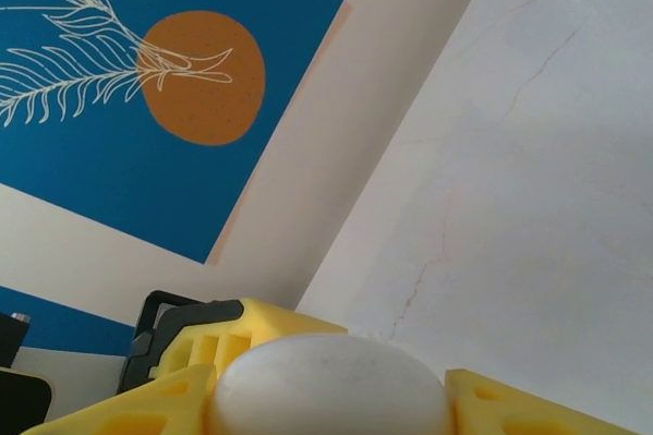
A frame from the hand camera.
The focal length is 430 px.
**how far the white disc near (330, 397) from gripper fingers
Use centimetres. No need to be exact.**
2

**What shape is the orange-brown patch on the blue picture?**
Roughly circular

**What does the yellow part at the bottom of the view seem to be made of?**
Plastic

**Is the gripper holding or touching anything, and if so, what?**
A smooth, rounded white object

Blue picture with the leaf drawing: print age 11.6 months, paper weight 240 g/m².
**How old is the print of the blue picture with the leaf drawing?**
The print is 11.6 months old.

